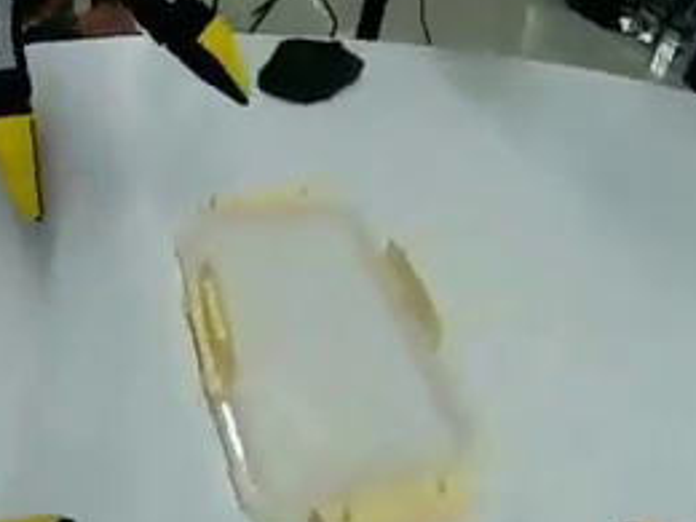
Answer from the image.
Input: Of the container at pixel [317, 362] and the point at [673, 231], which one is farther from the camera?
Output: the point at [673, 231]
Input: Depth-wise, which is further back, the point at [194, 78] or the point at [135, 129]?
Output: the point at [194, 78]
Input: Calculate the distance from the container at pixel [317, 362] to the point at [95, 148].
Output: 8.3 inches
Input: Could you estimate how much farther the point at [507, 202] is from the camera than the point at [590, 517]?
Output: 6.5 inches
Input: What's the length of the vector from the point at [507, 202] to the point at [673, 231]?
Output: 6.6 inches
